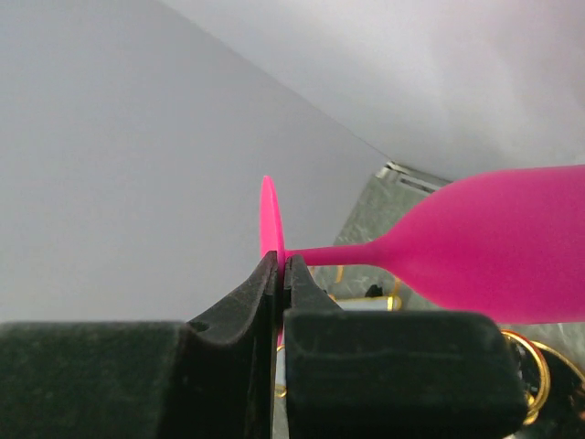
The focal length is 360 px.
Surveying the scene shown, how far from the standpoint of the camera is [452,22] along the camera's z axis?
233mm

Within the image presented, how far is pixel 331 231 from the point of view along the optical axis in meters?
0.84

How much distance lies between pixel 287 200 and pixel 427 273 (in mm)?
603

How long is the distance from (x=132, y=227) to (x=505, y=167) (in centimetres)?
59.3

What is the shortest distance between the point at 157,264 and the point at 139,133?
24.9 centimetres

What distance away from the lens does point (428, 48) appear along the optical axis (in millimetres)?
276

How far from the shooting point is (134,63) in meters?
0.55

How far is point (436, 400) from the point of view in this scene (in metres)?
0.03

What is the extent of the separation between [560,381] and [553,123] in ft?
1.01

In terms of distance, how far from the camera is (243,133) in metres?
0.66

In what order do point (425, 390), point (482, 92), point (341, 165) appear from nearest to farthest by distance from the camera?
point (425, 390) < point (482, 92) < point (341, 165)

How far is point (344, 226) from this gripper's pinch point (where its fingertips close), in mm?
705

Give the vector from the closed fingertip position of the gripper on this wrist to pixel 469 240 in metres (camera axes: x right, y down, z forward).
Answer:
(0.075, -0.007, 0.003)

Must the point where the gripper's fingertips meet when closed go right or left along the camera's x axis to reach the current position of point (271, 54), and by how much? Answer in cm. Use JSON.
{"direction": "left", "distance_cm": 3.6}

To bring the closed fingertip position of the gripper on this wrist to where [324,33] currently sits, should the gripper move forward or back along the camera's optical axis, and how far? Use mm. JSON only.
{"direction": "forward", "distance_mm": 199}

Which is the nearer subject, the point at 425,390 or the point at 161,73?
the point at 425,390

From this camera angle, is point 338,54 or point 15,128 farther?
point 15,128

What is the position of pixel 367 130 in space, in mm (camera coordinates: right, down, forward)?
(125, -157, 653)

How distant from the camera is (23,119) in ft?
1.69

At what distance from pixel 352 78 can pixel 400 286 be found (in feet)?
1.28

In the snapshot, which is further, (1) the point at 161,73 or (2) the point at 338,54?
(1) the point at 161,73

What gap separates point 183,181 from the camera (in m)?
0.65

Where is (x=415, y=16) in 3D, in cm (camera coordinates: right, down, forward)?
(8.0, -13.9, 24.6)

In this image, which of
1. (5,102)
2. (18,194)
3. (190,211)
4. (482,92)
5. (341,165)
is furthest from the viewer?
(341,165)

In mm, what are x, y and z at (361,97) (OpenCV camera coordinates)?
(84, -162, 485)

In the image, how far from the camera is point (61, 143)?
1.796 feet

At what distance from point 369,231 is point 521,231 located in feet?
2.06
